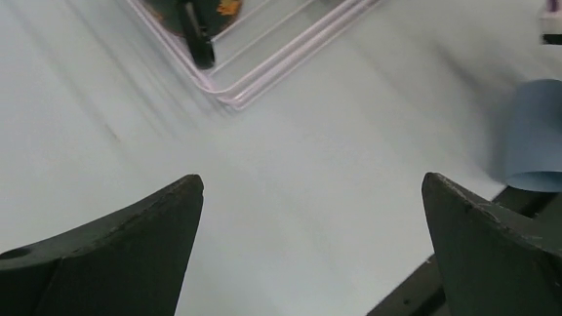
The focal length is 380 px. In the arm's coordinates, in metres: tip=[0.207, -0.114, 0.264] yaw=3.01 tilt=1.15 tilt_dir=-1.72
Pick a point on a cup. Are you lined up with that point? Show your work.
Cup: pixel (547, 149)
Going straight down, the gripper lands at: (305, 219)
Gap right in the picture ~ 0.235 m
Gap up in the picture ~ 0.060 m
Picture right, in the arm's axes = (cos(yaw), sin(yaw)) = (cos(3.01), sin(3.01)) = (-0.991, 0.131)
Picture up, in the arm's axes = (-sin(yaw), cos(yaw)) = (-0.131, -0.991)
Move = gap right * picture right + gap up * picture up = 0.235 * (-0.991, 0.131) + 0.060 * (-0.131, -0.991) = (-0.241, -0.029) m
New position = tip + move = (0.207, -0.114) + (-0.241, -0.029) = (-0.034, -0.143) m
Length of the move = sqrt((-0.241)**2 + (-0.029)**2) = 0.243 m
Lined up (within 0.02 m)? 0.243 >= 0.02, so no
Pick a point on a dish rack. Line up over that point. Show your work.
Dish rack: pixel (296, 10)
Going straight down, the gripper lands at: (305, 219)
Gap right in the picture ~ -0.011 m
Gap up in the picture ~ 0.243 m
Picture right, in the arm's axes = (cos(yaw), sin(yaw)) = (cos(3.01), sin(3.01)) = (-0.991, 0.131)
Picture up, in the arm's axes = (-sin(yaw), cos(yaw)) = (-0.131, -0.991)
Move = gap right * picture right + gap up * picture up = -0.011 * (-0.991, 0.131) + 0.243 * (-0.131, -0.991) = (-0.021, -0.242) m
New position = tip + move = (0.207, -0.114) + (-0.021, -0.242) = (0.186, -0.356) m
Length of the move = sqrt((-0.021)**2 + (-0.242)**2) = 0.243 m
Already lined up (within 0.02 m)? 0.243 >= 0.02, so no
